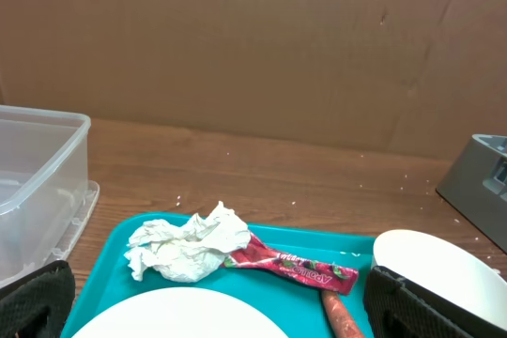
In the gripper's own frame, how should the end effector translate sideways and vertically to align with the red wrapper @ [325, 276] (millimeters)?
98 millimeters to the right; 142 millimeters down

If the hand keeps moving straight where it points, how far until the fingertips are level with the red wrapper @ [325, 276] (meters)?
0.141 meters

